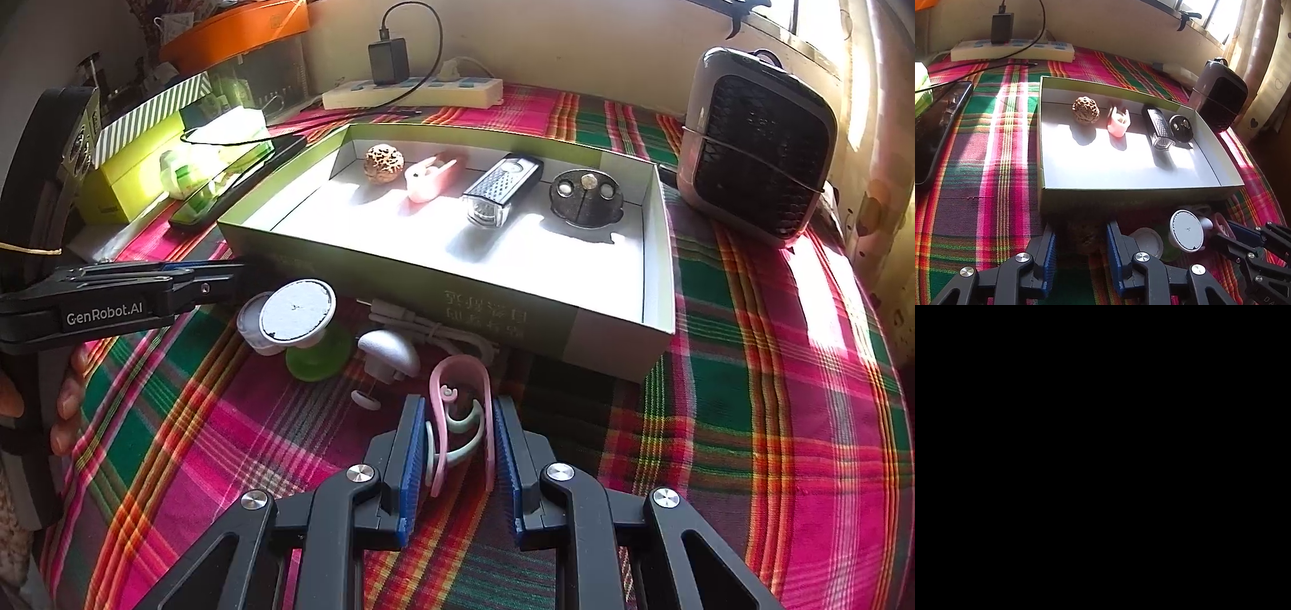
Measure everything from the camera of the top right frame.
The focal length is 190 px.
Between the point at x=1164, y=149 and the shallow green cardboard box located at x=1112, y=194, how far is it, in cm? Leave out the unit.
13.1
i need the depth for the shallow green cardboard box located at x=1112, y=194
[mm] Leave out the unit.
115
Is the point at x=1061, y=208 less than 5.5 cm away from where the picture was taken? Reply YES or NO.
NO
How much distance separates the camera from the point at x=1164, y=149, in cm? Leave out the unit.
22.2
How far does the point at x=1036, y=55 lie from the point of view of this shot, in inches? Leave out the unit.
12.2
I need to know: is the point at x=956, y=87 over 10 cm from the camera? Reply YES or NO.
YES
